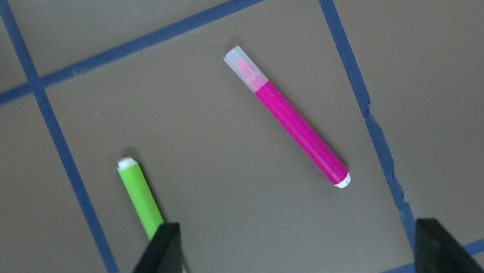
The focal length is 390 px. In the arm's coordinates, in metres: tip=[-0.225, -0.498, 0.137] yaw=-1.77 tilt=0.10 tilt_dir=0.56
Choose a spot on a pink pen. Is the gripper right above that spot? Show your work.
Pink pen: pixel (330, 166)
Spot straight below the gripper: (295, 158)
Gap right in the image ≈ 0.025 m
Gap up in the image ≈ -0.003 m
Image right, in the arm's axes = (cos(yaw), sin(yaw)) = (cos(-1.77), sin(-1.77)) = (-0.198, -0.980)
Image up, in the arm's axes = (-sin(yaw), cos(yaw)) = (0.980, -0.198)
Move = gap right · image right + gap up · image up = 0.025 · (-0.198, -0.980) + (-0.003) · (0.980, -0.198) = (-0.008, -0.024) m
Goal = tip + move = (-0.225, -0.498) + (-0.008, -0.024) = (-0.233, -0.522) m
Distance to move = √((-0.008)² + (-0.024)²) = 0.025 m
Lined up (within 0.02 m)? 0.025 ≥ 0.02, so no
